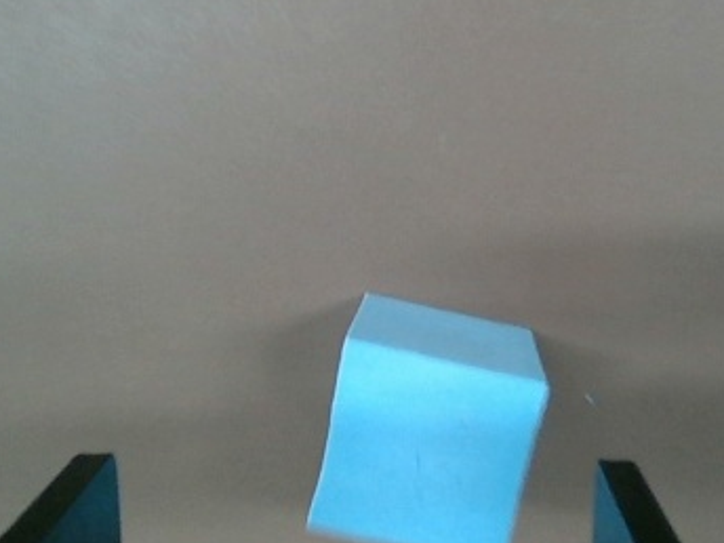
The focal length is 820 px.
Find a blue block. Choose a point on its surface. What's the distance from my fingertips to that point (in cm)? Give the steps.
Where the fingertips would meet: at (364, 478), depth ≈ 16.4 cm
Blue block: at (443, 390), depth ≈ 23.5 cm
Forward = object depth − fingertip depth = 23.5 − 16.4 = 7.1 cm
Right of the fingertips ≈ 1.8 cm
Down from the fingertips ≈ 0.0 cm
Total distance = √(forward² + right² + down²) = √(7.1² + 1.8² + 0.0²) = 7.3 cm
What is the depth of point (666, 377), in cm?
29.7
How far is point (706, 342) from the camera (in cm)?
29.5
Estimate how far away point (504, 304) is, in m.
0.296
